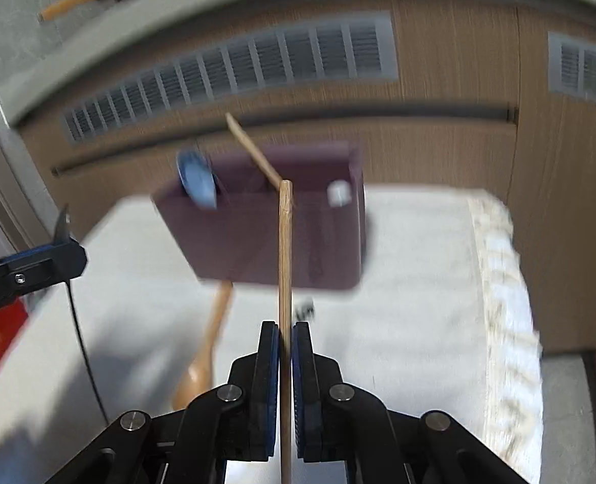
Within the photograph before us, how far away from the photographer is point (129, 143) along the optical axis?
0.455 m

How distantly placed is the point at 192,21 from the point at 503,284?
451mm

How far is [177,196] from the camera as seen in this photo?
29.1 centimetres

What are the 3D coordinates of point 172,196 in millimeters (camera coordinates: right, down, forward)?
(-123, -46, 287)

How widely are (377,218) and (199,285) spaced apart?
0.212 metres

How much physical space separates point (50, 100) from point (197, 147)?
1.173ft

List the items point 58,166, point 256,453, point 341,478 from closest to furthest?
point 256,453 → point 341,478 → point 58,166

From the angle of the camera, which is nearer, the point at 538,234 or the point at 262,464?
the point at 262,464

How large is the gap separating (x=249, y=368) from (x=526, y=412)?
0.630 feet

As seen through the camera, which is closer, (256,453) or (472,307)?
(256,453)

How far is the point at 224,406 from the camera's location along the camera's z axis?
0.072m

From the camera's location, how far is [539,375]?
0.163m

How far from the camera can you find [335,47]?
302 mm

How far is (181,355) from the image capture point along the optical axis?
253mm

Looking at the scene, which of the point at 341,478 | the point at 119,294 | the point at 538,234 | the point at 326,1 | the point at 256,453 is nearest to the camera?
the point at 256,453

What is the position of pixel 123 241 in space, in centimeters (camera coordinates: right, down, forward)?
(-26.5, -0.3, 42.2)

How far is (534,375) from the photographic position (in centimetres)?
16.4

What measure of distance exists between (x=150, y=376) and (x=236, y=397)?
0.703 feet

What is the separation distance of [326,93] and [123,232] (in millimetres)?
365

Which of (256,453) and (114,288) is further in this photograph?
(114,288)

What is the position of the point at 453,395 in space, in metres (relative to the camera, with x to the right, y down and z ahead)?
(0.109, 0.105, 0.179)

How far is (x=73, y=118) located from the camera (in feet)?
1.436

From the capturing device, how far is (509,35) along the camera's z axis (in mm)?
229
